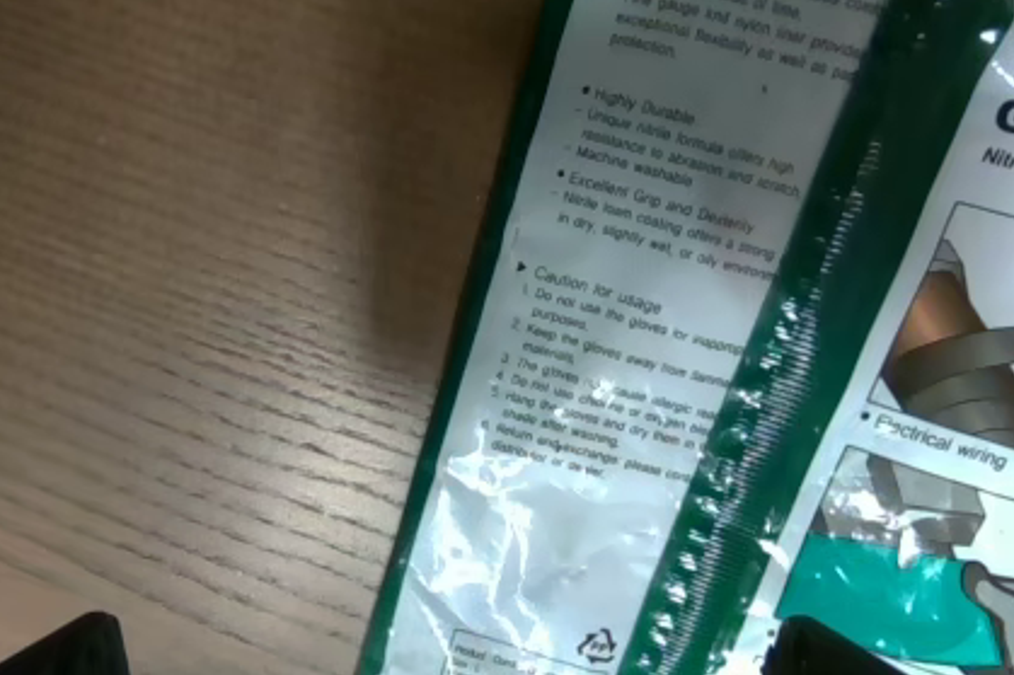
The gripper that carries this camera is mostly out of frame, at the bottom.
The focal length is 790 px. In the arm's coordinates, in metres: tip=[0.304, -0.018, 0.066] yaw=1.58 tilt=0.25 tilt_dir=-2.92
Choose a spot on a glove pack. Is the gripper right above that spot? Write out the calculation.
Glove pack: at (724, 381)
Going straight down, the gripper lands at: (453, 472)
Error right in the picture ≈ 0.052 m
Error up in the picture ≈ 0.022 m
Picture right, in the arm's axes = (cos(yaw), sin(yaw)) = (cos(1.58), sin(1.58)) = (-0.009, 1.000)
Picture up, in the arm's axes = (-sin(yaw), cos(yaw)) = (-1.000, -0.009)
Move = error right * picture right + error up * picture up = 0.052 * (-0.009, 1.000) + 0.022 * (-1.000, -0.009) = (-0.022, 0.052) m
Goal = tip + move = (0.304, -0.018) + (-0.022, 0.052) = (0.282, 0.034) m
Length of the move = sqrt((-0.022)^2 + 0.052^2) = 0.056 m
Lined up (within 0.02 m)? 0.056 >= 0.02, so no
